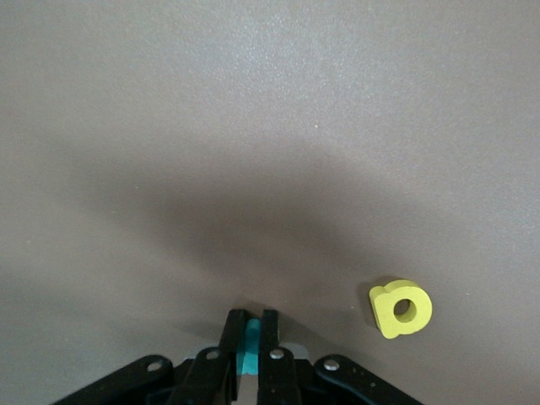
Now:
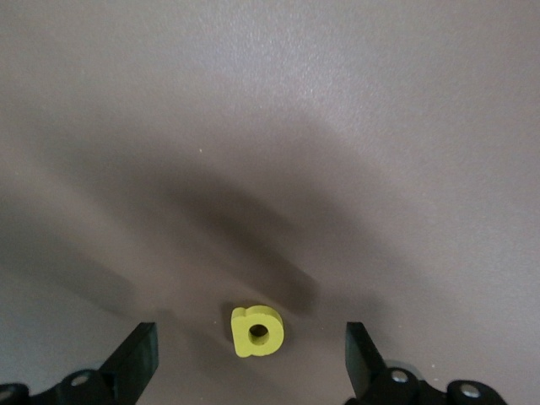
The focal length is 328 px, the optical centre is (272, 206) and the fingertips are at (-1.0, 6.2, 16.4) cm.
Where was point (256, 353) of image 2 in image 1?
[405, 331]
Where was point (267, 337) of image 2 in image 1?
[414, 311]
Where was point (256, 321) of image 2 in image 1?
[401, 296]
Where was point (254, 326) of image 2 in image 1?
[399, 301]
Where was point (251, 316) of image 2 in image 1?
[395, 292]
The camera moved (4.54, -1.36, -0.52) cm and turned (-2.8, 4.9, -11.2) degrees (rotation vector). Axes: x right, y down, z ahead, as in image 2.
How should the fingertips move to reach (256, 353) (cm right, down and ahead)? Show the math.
Same point in image 1: (405, 331)
Lens distortion: small
With the camera's turn undone = (405, 331) rotated by (2.8, -4.9, 11.2) degrees = (348, 330)
Shift in x = 348 - 256 = 92 px
Pixels from centre = 348 - 272 = 76 px
Depth = (focal length * move right - pixels from centre * move ahead) / shift = (328 * 4.54 - 76 * (-0.52)) / 92 = (1489.12 - (-39.52)) / 92 = 1528.64 / 92 = 16.6 cm
Right of the camera = (x - centre x) * depth / focal length = (256 - 272) * 16.6 / 328 = -0.8 cm
Down from the camera = (y - centre y) * depth / focal length = (353 - 206) * 16.6 / 328 = 7.4 cm
From the fingertips = (right, down, depth) - fingertips = (-0.8, 7.4, 16.6) - (-1.0, 6.2, 16.4) = (0.2, 1.2, 0.2) cm
Would closing now pinch that exact spot? maybe
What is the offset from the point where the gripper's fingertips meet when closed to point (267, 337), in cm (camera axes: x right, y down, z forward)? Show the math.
Same point in image 1: (414, 311)
Lens distortion: small
With the camera's turn undone = (414, 311) rotated by (2.8, -4.9, 11.2) degrees = (360, 313)
Shift in x = 360 - 267 = 93 px
Pixels from centre = 360 - 272 = 88 px
Depth = (focal length * move right - pixels from centre * move ahead) / shift = (328 * 4.54 - 88 * (-0.52)) / 93 = (1489.12 - (-45.76)) / 93 = 1534.88 / 93 = 16.5 cm
Right of the camera = (x - centre x) * depth / focal length = (267 - 272) * 16.5 / 328 = -0.3 cm
Down from the camera = (y - centre y) * depth / focal length = (337 - 206) * 16.5 / 328 = 6.6 cm
From the fingertips = (right, down, depth) - fingertips = (-0.3, 6.6, 16.5) - (-1.0, 6.2, 16.4) = (0.7, 0.4, 0.1) cm
Would closing now pinch that exact spot? yes
